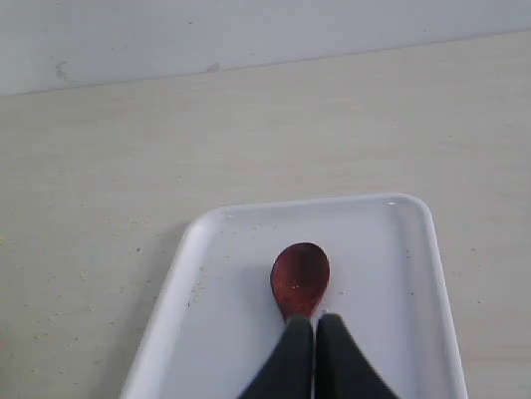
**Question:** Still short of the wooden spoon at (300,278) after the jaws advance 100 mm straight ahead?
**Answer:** yes

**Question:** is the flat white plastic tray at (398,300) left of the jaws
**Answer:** no

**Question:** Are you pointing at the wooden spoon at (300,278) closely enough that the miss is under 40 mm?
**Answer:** no

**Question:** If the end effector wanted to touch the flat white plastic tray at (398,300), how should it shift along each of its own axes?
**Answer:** right: 57 mm; down: 93 mm; forward: 184 mm

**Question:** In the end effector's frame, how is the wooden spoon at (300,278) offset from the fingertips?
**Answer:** left: 9 mm; down: 83 mm; forward: 197 mm

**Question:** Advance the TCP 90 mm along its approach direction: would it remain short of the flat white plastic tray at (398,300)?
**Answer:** yes

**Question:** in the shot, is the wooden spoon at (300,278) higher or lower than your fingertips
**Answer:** higher

